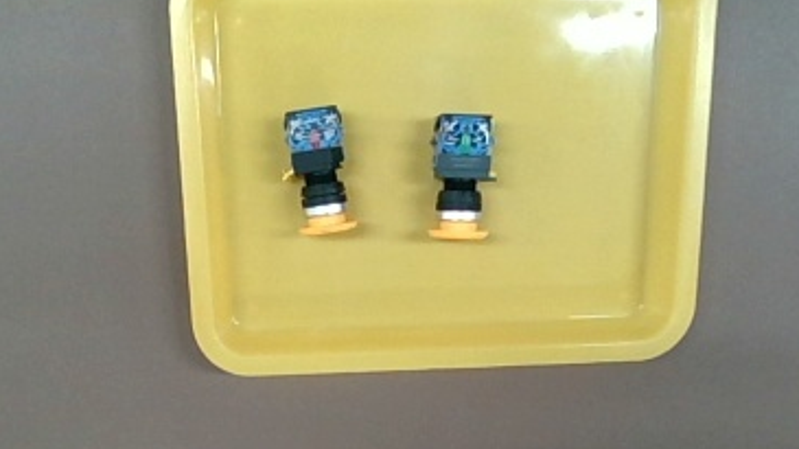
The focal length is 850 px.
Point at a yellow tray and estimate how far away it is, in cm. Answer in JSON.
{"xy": [574, 38], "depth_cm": 54.4}
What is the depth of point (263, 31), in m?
0.537
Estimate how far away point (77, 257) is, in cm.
56.7
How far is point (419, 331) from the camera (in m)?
0.584
